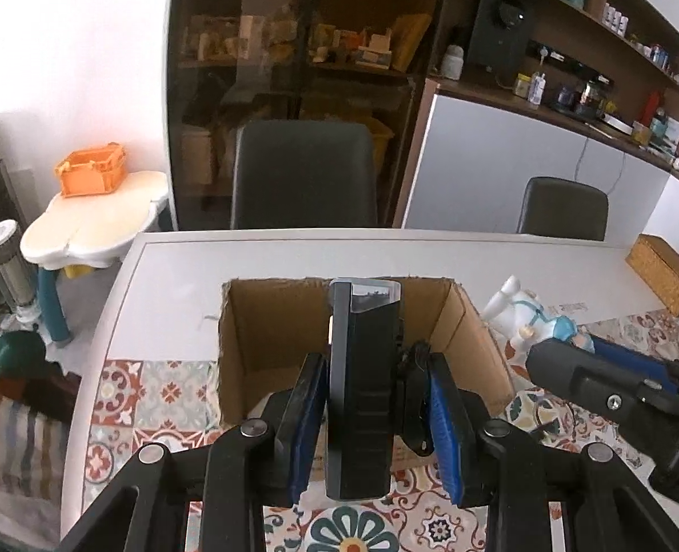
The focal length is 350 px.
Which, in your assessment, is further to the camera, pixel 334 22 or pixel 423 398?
pixel 334 22

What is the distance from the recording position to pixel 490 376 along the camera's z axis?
0.959 feet

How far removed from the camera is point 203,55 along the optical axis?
2.976 feet

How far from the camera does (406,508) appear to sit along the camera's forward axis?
304 mm

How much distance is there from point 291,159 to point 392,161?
53.0 cm

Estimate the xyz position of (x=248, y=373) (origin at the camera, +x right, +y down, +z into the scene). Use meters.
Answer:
(-0.110, 0.116, 0.402)

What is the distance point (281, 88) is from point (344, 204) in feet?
1.57

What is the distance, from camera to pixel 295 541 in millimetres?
269

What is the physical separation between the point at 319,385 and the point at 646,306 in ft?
3.01

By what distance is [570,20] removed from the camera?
1.07 m

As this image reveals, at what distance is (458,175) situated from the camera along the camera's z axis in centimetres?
114.1

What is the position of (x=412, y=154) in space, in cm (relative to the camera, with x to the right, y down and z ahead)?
(24.8, -42.0, 114.5)

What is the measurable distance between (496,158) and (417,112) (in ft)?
1.07

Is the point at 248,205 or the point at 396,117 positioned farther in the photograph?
the point at 396,117

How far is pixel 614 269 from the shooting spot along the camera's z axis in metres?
0.73

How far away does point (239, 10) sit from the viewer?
831mm

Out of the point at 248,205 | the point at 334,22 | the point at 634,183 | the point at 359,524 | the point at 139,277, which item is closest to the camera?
the point at 359,524

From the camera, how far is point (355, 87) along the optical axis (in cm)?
110.2

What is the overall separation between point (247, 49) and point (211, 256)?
76.8 centimetres

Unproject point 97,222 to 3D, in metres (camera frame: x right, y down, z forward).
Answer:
(-0.876, -0.185, 1.035)

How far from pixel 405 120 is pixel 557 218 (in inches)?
25.32

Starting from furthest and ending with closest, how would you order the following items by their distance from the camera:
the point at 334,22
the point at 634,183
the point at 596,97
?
1. the point at 634,183
2. the point at 596,97
3. the point at 334,22

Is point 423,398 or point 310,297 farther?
point 310,297
